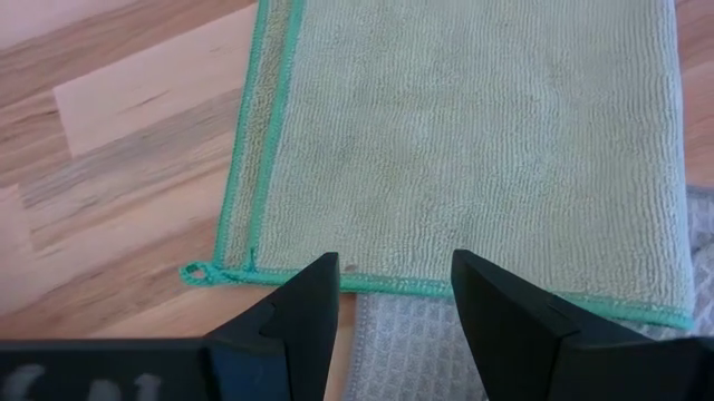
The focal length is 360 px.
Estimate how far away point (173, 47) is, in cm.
19.4
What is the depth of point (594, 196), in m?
0.165
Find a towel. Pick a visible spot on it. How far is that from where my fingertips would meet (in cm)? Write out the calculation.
Where the fingertips would meet: pixel (394, 267), depth: about 11.0 cm
Towel: pixel (460, 123), depth: about 17.7 cm
Ahead = object depth - fingertip depth = 17.7 - 11.0 = 6.7 cm
Right of the fingertips: about 3.9 cm
Down from the fingertips: about -5.9 cm
Total distance = sqrt(ahead^2 + right^2 + down^2) = sqrt(6.7^2 + 3.9^2 + (-5.9)^2) = 9.7 cm
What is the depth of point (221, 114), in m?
0.184
